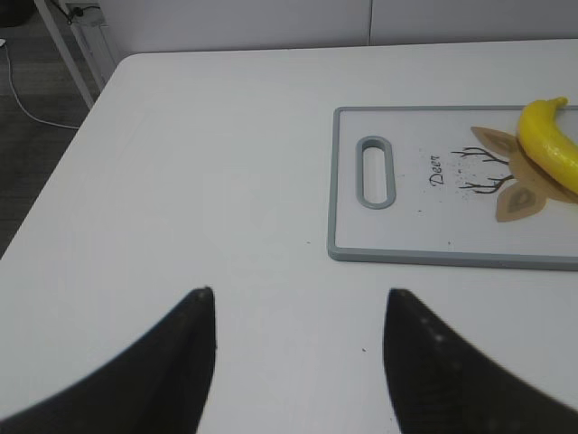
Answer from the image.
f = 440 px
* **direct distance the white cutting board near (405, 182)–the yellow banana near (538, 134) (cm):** 14.2
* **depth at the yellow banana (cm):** 45.8
